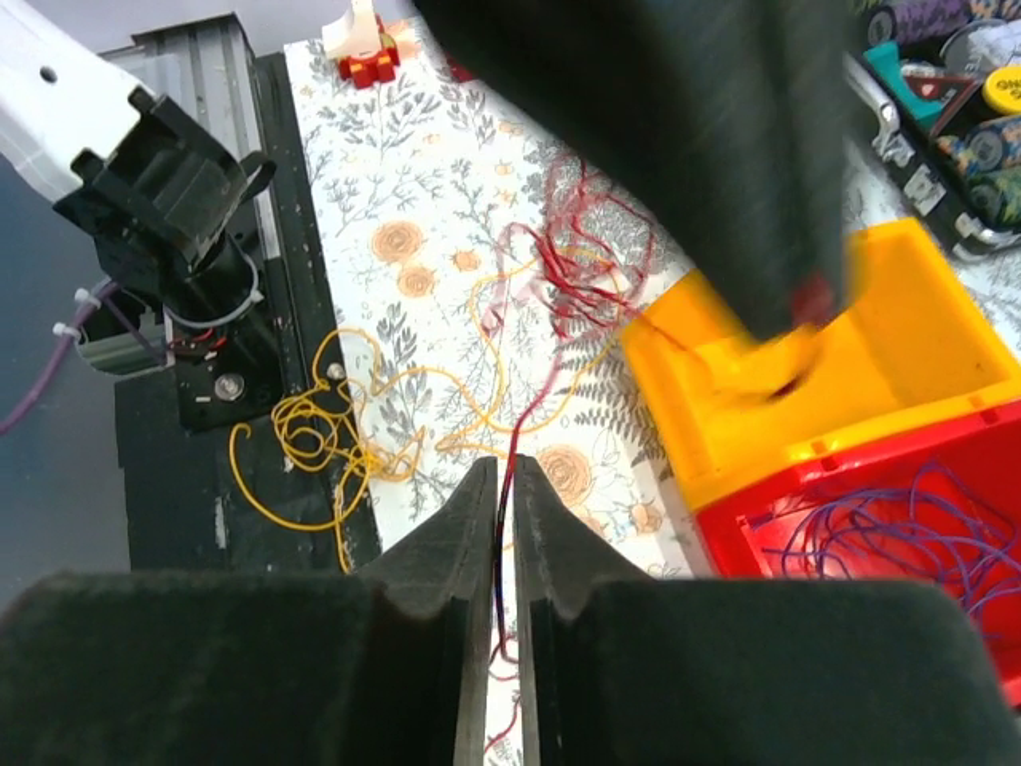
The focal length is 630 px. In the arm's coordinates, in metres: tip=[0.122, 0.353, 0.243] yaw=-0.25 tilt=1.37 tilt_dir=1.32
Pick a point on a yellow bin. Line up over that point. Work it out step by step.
Yellow bin: pixel (913, 358)
Going straight down, the gripper lands at: (521, 617)
Gap right in the image: about 0.239 m
Gap up in the image: about 0.143 m
Image right, in the arm's axes = (cos(yaw), sin(yaw)) = (cos(-0.25), sin(-0.25)) = (0.969, -0.247)
Image up, in the arm's axes = (-sin(yaw), cos(yaw)) = (0.247, 0.969)
Move = gap right * image right + gap up * image up = 0.239 * (0.969, -0.247) + 0.143 * (0.247, 0.969) = (0.267, 0.080) m
Target = tip + move = (0.122, 0.353) + (0.267, 0.080) = (0.389, 0.433) m
Length of the move = sqrt(0.267^2 + 0.080^2) = 0.279 m
Lined up already (within 0.02 m)? 0.279 >= 0.02, so no
